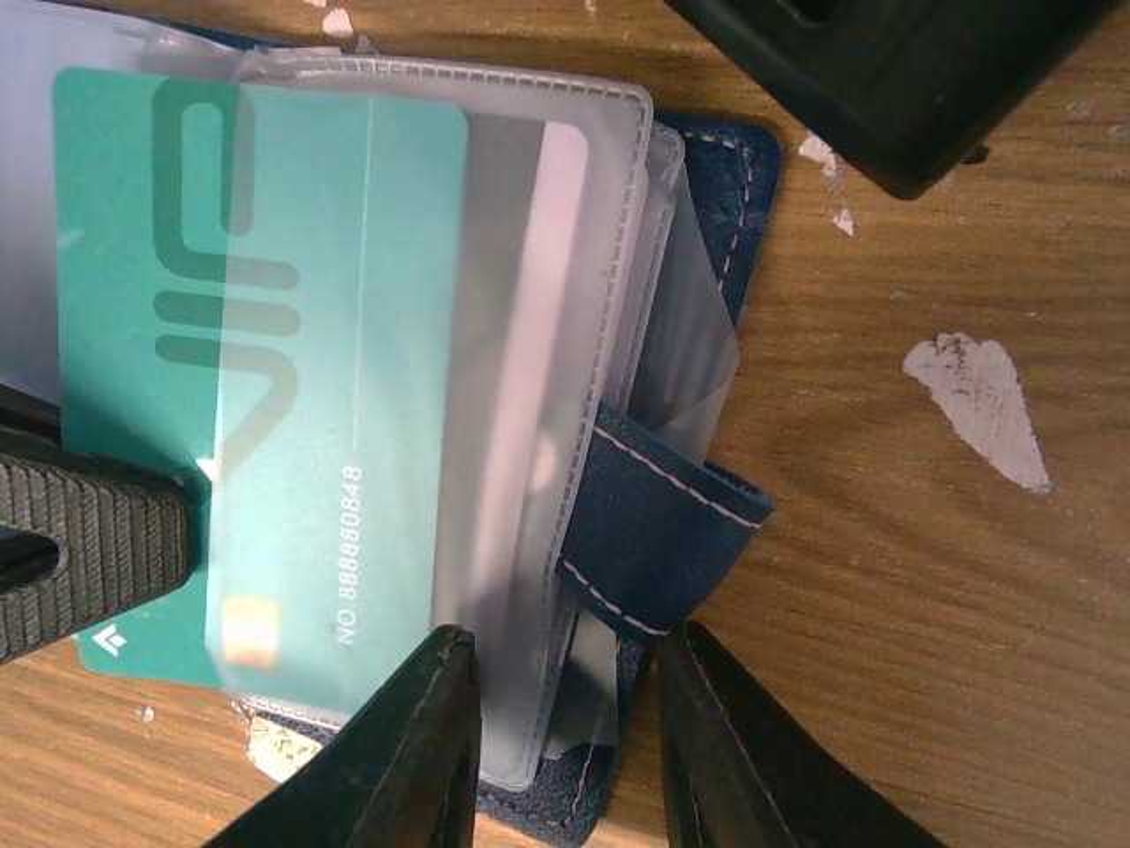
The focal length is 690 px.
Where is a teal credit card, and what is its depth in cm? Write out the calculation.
Pixel: (260, 237)
Endpoints: (215, 685), (264, 86)
Apparent span = sqrt((264 - 215)^2 + (685 - 86)^2) = 601 px
True span ≈ 8.5 cm
Depth = focal length * true span / apparent span = 690 * 8.5 / 601 = 9.8 cm
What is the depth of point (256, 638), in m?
0.100
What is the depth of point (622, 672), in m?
0.095
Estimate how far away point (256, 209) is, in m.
0.089
